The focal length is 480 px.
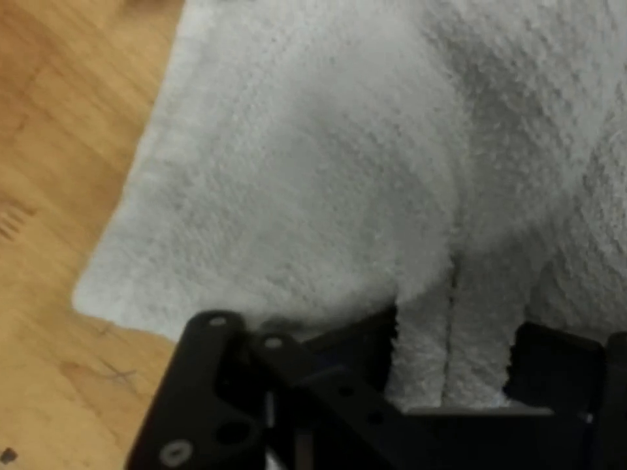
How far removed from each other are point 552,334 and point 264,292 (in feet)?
0.25

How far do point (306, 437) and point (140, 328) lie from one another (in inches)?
2.75

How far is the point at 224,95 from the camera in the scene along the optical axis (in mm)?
129

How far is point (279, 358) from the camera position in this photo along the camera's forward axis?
0.361 feet

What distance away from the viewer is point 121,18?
0.13 meters

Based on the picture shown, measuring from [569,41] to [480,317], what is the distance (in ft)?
0.24

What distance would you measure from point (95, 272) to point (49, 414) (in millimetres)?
55

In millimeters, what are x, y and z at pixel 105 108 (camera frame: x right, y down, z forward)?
(-57, -35, 135)

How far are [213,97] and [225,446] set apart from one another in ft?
0.29

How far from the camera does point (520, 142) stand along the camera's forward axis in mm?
117

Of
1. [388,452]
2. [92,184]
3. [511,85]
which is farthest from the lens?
[92,184]

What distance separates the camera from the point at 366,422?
0.09 meters

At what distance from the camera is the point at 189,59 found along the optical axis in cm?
13.0

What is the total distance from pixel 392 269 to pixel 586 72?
0.07 metres

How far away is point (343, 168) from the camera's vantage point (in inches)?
5.02

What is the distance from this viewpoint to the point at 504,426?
90 mm

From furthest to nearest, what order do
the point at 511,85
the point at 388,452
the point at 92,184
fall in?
the point at 92,184 → the point at 511,85 → the point at 388,452

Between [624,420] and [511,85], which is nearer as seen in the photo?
[624,420]

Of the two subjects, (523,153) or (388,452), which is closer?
(388,452)

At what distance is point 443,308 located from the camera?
13.0 cm

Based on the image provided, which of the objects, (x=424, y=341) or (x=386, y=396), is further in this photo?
(x=424, y=341)

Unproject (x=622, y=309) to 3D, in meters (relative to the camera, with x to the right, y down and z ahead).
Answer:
(0.082, 0.020, 0.124)

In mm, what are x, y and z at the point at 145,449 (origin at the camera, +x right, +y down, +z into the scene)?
(-29, 37, 84)
